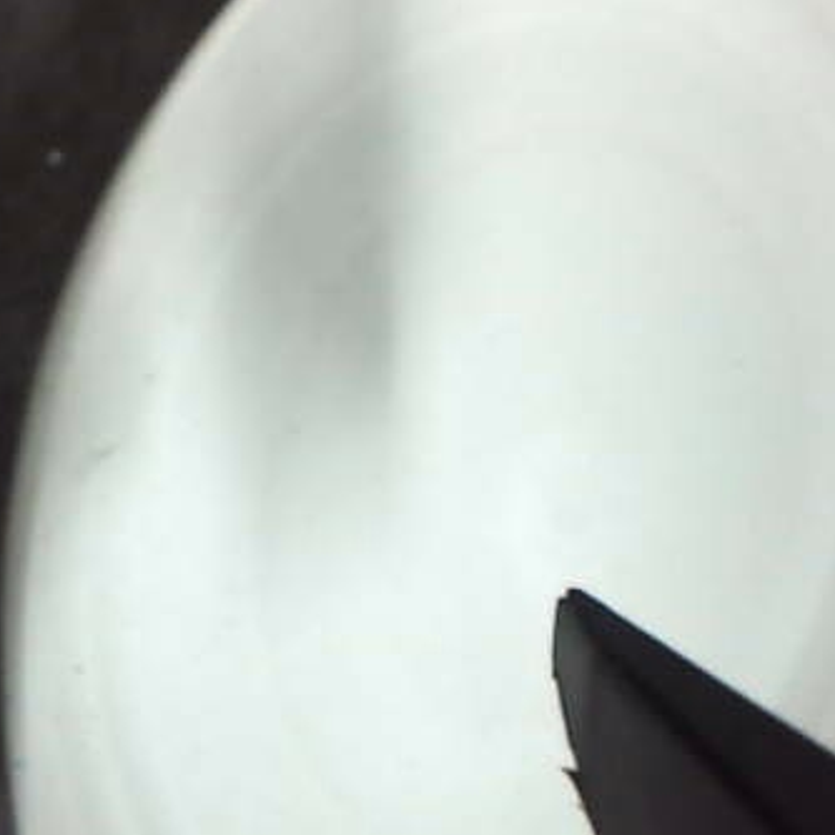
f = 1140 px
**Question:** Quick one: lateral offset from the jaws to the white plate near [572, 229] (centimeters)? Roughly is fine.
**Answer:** Right 5 centimeters

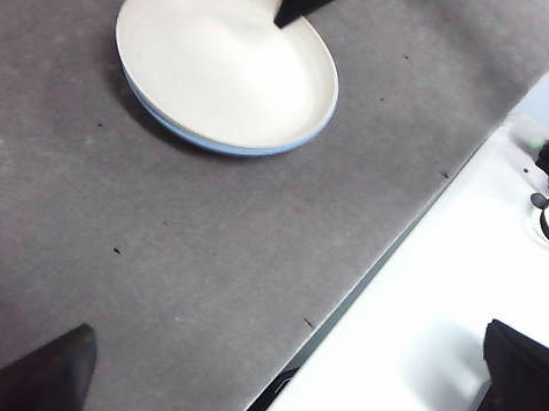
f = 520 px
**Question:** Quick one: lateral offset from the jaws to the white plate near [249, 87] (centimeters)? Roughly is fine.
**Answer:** Left 4 centimeters

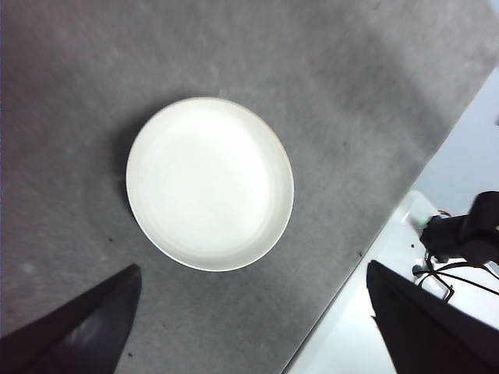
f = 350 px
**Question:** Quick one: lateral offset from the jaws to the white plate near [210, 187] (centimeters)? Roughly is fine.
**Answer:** Left 6 centimeters

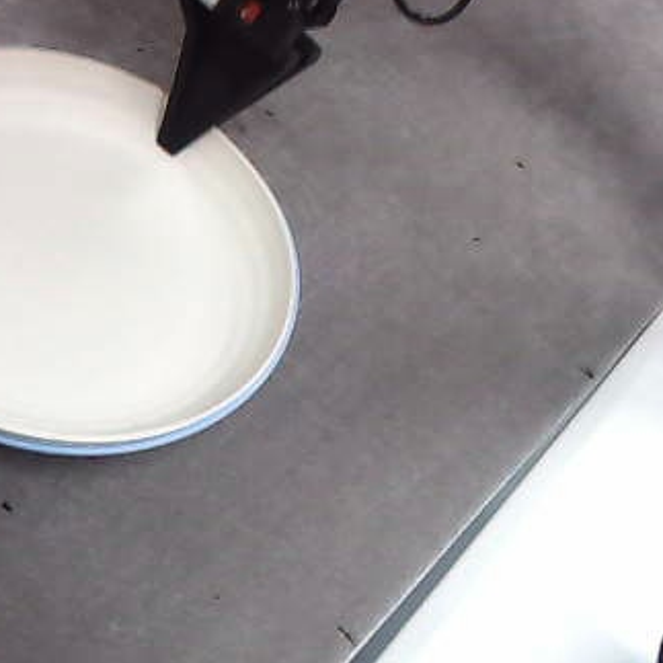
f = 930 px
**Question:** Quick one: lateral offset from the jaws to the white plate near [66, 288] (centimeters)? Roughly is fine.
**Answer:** Left 12 centimeters

